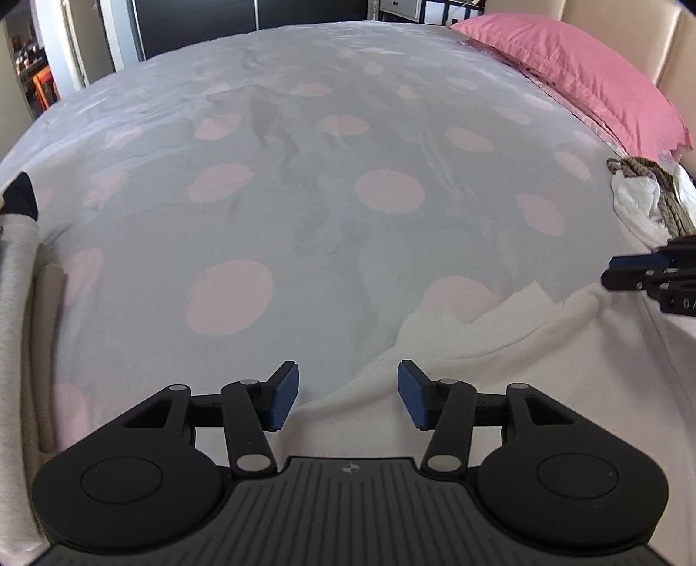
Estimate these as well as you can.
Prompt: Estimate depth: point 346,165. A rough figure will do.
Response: ~13 in

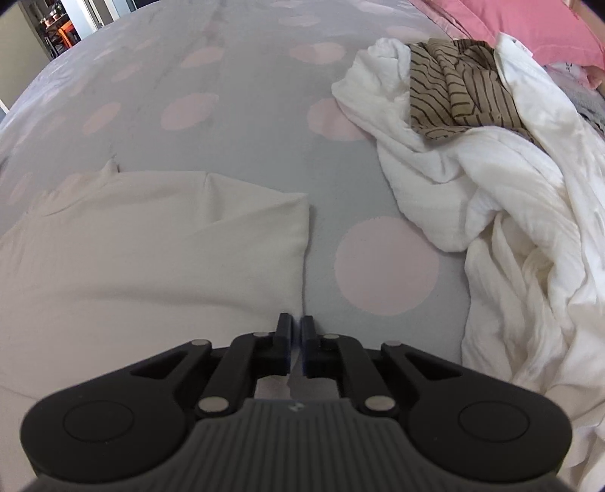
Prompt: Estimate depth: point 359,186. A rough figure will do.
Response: ~8 in

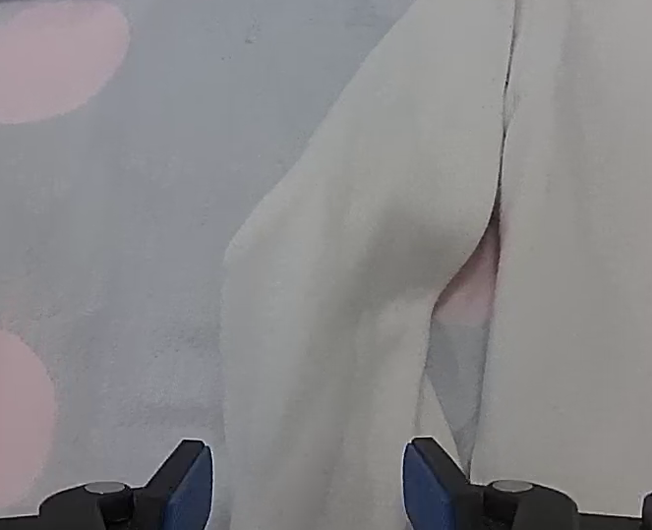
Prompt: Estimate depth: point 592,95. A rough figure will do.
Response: ~10 in

